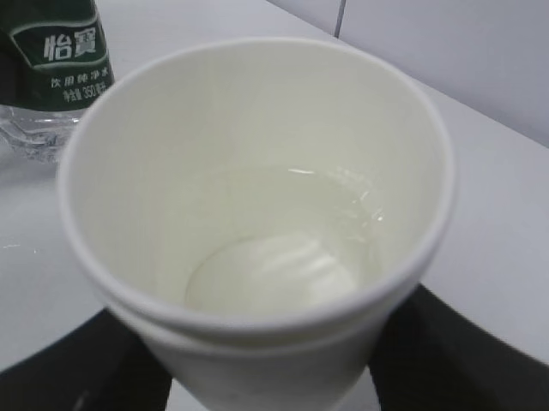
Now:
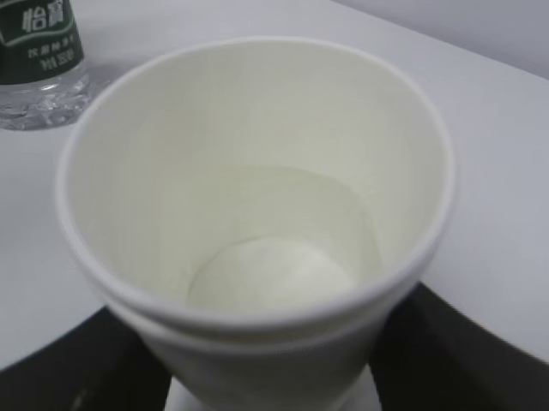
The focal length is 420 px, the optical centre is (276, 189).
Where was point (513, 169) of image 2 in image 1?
[532, 263]
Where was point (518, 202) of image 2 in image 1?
[533, 299]
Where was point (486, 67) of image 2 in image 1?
[519, 145]
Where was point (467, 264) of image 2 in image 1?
hidden
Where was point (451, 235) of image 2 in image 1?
hidden
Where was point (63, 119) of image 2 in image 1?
hidden
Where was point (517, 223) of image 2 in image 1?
[529, 321]
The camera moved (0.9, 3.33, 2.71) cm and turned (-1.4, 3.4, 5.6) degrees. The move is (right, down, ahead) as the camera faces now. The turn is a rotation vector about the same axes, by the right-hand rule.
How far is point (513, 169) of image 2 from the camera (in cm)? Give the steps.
In image 1: (532, 263)
Lens distortion: small
With the camera's turn undone = (532, 263) rotated by (1.4, -3.4, -5.6) degrees = (503, 227)
Parallax in y = 227 - 169 = 58 px
Pixels from centre = 227 - 189 = 38 px
Depth = (focal length × move down - pixels from centre × move ahead) / parallax = (420 × 3.33 - 38 × 2.71) / 58 = (1398.6 - 102.98) / 58 = 1295.62 / 58 = 22.3 cm
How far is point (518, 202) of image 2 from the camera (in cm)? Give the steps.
In image 1: (533, 299)
Lens distortion: small
With the camera's turn undone = (533, 299) rotated by (1.4, -3.4, -5.6) degrees = (507, 261)
Parallax in y = 261 - 202 = 59 px
Pixels from centre = 261 - 189 = 72 px
Depth = (focal length × move down - pixels from centre × move ahead) / parallax = (420 × 3.33 - 72 × 2.71) / 59 = (1398.6 - 195.12) / 59 = 1203.48 / 59 = 20.4 cm
